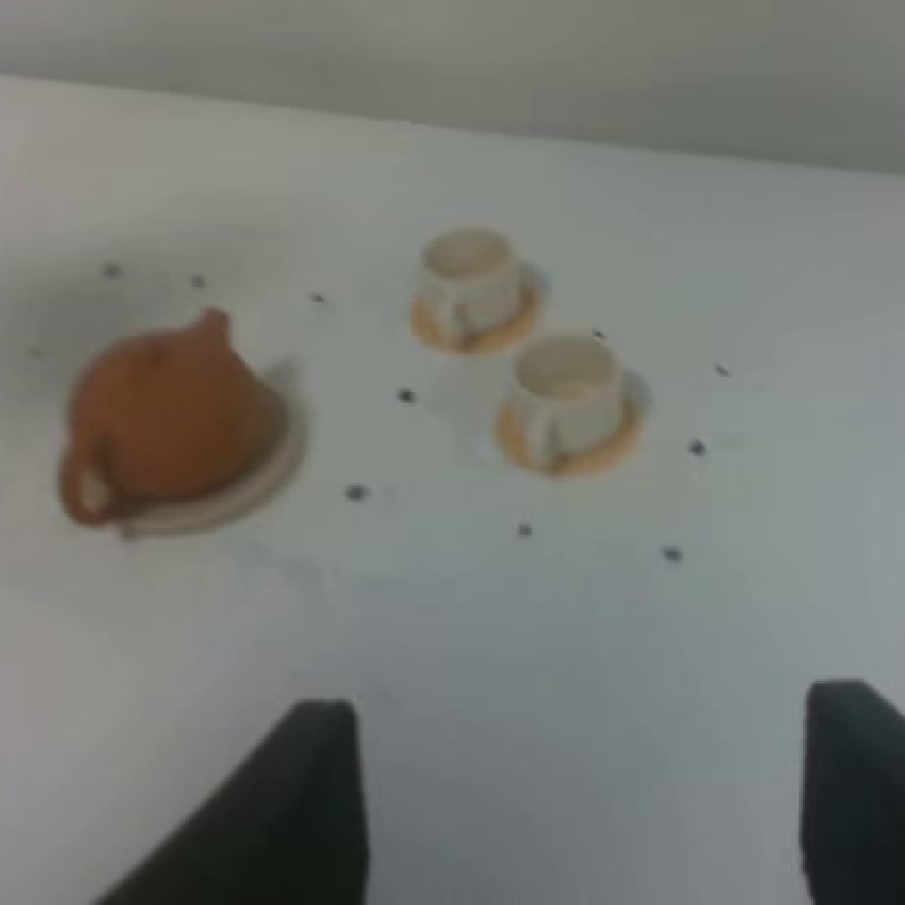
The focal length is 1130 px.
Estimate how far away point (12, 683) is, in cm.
49.8
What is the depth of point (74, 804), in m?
0.456
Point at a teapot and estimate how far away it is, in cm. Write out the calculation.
Location: (164, 421)
Endpoints: (61, 464), (257, 377)
Size in pixels = sqrt((257 - 61)^2 + (464 - 377)^2) = 214 px
Actual size: about 10.1 cm
Depth = focal length * actual size / size in pixels = 1130 * 10.1 / 214 = 53.3 cm
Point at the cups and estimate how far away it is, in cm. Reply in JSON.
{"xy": [570, 387], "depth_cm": 58.0}
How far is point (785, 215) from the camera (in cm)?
72.3
